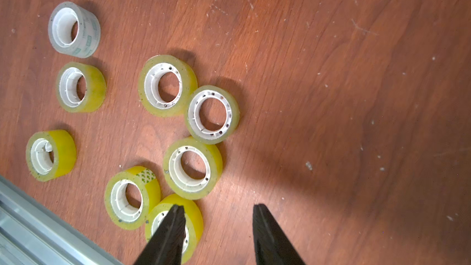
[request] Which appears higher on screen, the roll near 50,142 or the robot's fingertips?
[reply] In the image, the roll near 50,142 appears higher than the robot's fingertips.
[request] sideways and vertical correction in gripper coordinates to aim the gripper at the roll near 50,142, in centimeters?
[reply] It's 17.3 centimeters to the left and 2.1 centimeters down in the gripper's frame.
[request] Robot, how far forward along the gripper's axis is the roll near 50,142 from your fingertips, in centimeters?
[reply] The roll near 50,142 is 8.9 centimeters ahead.
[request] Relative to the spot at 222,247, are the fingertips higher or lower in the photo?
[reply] The fingertips are higher in the photo.
